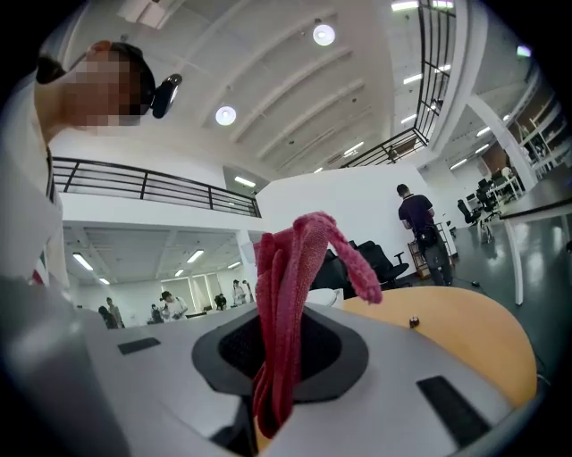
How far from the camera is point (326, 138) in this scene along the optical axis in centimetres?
592.7

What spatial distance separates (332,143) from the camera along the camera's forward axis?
6.238 m

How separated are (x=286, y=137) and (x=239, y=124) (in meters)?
2.152

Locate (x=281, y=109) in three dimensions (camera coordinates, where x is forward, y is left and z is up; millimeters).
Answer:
(4251, 38, 4888)

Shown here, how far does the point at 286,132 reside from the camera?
510.8 centimetres

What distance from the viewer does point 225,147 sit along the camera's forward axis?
15.281 ft

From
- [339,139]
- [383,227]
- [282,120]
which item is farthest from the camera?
[339,139]

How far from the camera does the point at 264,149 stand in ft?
18.932

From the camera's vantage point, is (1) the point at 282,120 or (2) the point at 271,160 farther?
(2) the point at 271,160

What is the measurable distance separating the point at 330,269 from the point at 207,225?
2.767 metres

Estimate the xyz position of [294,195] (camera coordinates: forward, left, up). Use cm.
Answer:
(370.3, -32.2, 106.4)

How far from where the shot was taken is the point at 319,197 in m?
3.309

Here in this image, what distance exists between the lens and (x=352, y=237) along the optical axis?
280.3 centimetres

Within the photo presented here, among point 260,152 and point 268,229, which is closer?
point 268,229

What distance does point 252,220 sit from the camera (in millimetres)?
4042

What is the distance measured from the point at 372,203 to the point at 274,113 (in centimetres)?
501.0

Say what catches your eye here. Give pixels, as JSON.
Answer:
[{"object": "cloth", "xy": [279, 312]}]

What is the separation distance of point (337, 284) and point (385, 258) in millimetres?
1284
